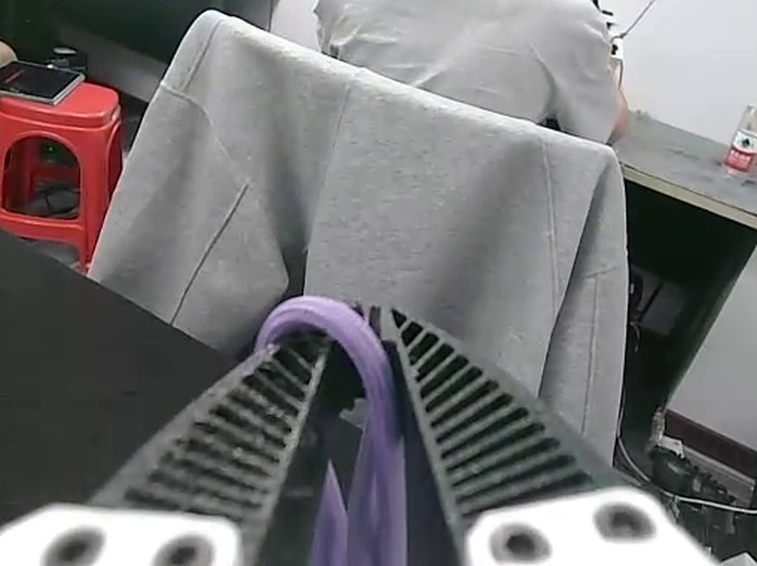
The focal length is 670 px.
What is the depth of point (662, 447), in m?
1.610
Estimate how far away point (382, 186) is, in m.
0.644
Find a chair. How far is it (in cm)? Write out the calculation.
Position in the image: (348, 210)
Opposite edges: (131, 151), (624, 322)
Apparent size = sqrt((624 - 131)^2 + (322 - 151)^2) = 522 px
Physical size ≈ 53.5 cm
Distance = focal length * physical size / apparent size = 670 * 53.5 / 522 = 68.7 cm
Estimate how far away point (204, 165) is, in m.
0.700
